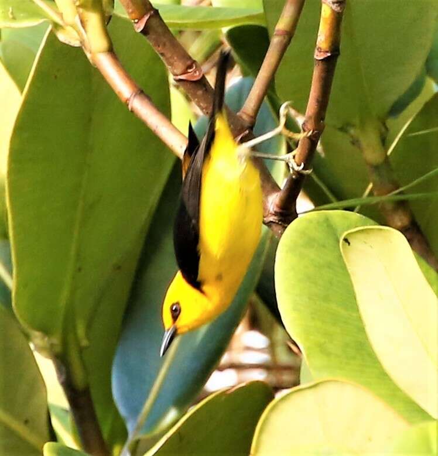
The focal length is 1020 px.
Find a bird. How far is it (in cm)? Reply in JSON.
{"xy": [211, 224], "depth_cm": 50.9}
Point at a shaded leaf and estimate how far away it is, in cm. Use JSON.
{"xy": [148, 342], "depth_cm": 48.1}
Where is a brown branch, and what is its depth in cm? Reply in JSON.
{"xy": [139, 101], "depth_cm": 40.1}
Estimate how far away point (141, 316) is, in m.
0.49
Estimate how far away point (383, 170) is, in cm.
41.9
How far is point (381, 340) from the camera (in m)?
0.31
